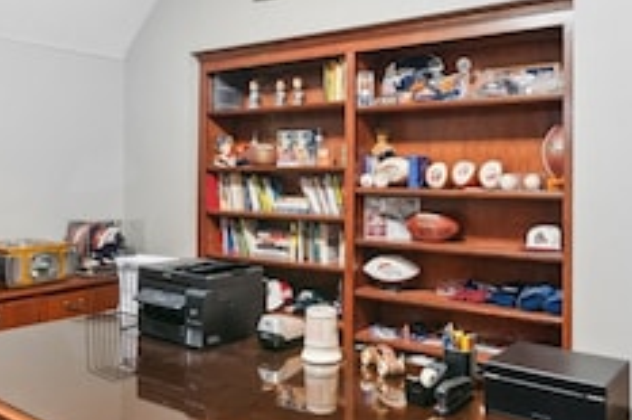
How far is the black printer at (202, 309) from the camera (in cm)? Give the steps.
Opposite edges: (136, 302), (266, 302)
Actual size ~ 40.2 cm
Size in the image = 266 - 136 = 130 px
Focal length ~ 650 px
Depth = focal length * actual size / size in the image = 650 * 40.2 / 130 = 201.0 cm
